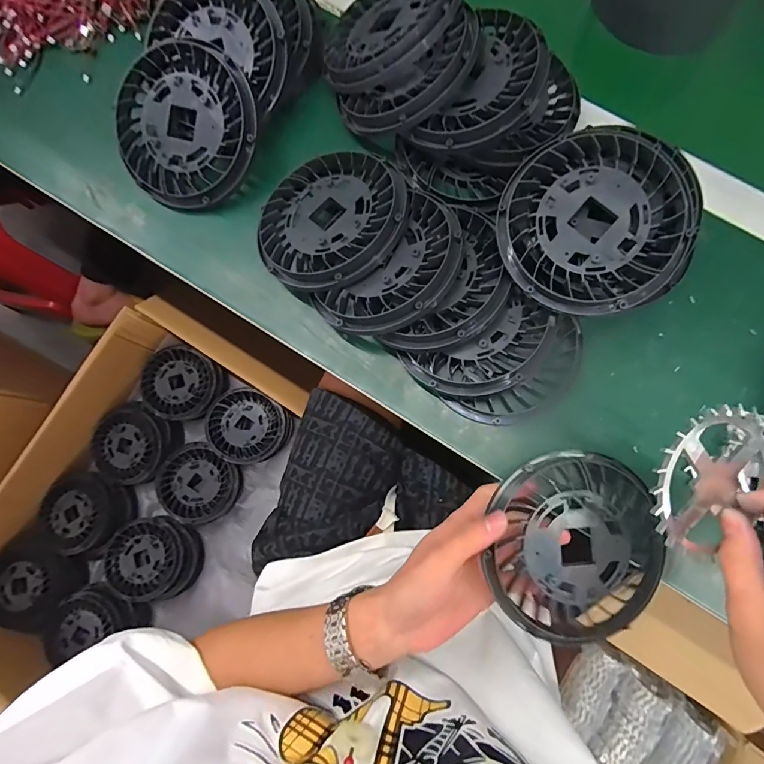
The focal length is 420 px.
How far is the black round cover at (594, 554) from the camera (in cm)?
30.1
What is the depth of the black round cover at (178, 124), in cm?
37.6
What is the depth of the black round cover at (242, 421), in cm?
74.3
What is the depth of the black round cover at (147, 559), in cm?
74.3
